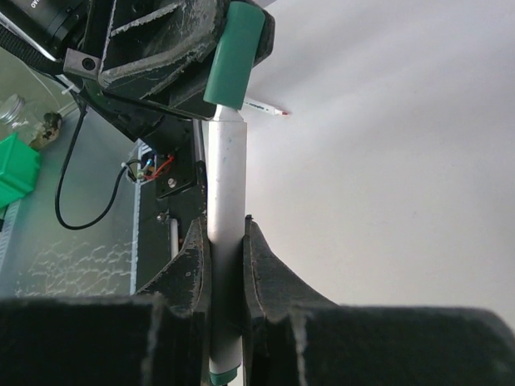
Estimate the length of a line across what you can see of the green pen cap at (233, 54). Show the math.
Actual size ≈ 1.2 cm
Edges: (216, 50), (254, 60)
Size in the image = √((254 − 216)² + (60 − 50)²) = 39 px
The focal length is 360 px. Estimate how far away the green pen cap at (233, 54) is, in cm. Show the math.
Distance = focal length × actual size / size in the image = 360 × 1.2 / 39 = 11.1 cm
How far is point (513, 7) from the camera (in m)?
0.41
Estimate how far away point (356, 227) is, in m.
0.37
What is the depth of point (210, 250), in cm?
11.0
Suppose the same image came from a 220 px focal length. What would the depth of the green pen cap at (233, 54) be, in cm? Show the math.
Distance = focal length × actual size / size in the image = 220 × 1.2 / 39 = 6.8 cm
